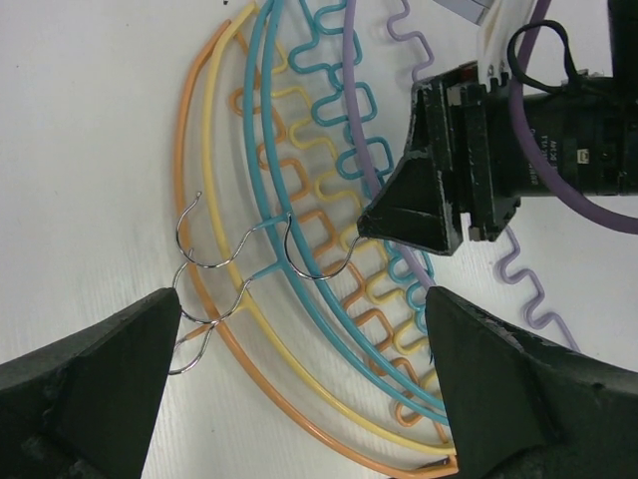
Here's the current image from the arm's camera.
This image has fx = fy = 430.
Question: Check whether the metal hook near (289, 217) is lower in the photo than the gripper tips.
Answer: no

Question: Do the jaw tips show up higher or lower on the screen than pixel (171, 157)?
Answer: lower

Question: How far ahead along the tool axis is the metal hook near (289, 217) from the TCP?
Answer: 133 millimetres

